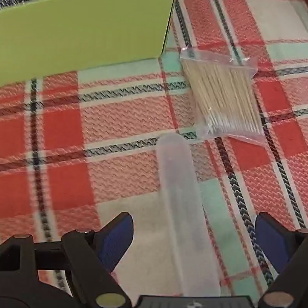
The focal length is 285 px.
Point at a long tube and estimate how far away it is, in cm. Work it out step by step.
Position in the image: (184, 215)
Opposite edges: (168, 219), (203, 212)
Size in the image = √((203 - 168)² + (219 - 212)²) = 36 px
Physical size ≈ 2.8 cm
Distance = focal length · physical size / size in the image = 285 · 2.8 / 36 = 22.2 cm
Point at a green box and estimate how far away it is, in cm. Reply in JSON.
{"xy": [44, 42], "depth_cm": 18.7}
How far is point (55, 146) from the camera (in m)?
0.207
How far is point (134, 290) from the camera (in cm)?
18.2
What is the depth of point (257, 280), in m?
0.206
